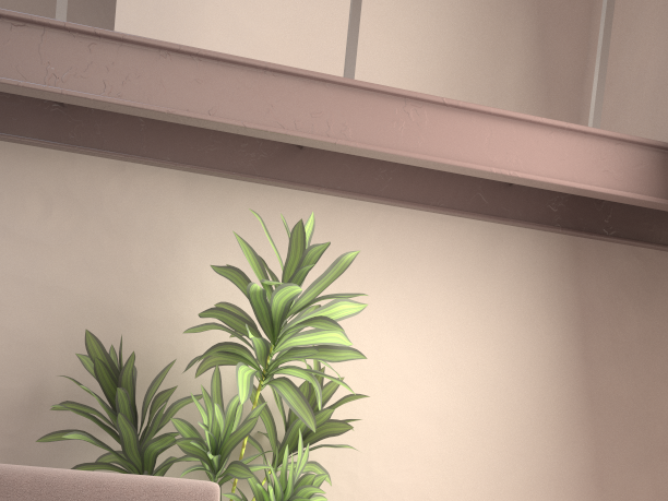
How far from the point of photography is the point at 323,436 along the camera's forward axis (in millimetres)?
3560

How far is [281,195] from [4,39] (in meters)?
1.20

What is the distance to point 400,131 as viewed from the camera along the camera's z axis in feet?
11.1

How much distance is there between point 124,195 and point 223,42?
0.72 metres

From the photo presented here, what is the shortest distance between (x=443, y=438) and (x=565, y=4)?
1.88 m

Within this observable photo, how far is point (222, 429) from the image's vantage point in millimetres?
3079

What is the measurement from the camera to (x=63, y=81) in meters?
3.14

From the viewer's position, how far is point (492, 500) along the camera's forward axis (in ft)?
13.2

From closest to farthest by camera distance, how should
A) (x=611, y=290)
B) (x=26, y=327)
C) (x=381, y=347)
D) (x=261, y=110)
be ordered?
(x=261, y=110)
(x=26, y=327)
(x=381, y=347)
(x=611, y=290)

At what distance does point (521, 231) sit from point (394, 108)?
42.3 inches

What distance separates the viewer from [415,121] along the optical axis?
339cm

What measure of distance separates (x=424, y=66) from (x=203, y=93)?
133cm

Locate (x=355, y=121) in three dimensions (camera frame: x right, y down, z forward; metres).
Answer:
(0.07, -0.39, 3.34)

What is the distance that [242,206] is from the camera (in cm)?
394

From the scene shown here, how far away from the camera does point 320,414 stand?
3466 mm

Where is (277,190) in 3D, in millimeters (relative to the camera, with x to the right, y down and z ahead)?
(-214, -218, 3982)

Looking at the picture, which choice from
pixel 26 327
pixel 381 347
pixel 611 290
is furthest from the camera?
pixel 611 290

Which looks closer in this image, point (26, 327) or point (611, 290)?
point (26, 327)

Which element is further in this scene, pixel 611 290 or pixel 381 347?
pixel 611 290

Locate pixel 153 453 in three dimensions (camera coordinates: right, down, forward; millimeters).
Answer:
(-610, 670, 3289)

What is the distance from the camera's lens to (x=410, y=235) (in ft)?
13.4

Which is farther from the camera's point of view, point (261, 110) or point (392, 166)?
point (392, 166)

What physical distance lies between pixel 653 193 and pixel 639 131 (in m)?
0.42
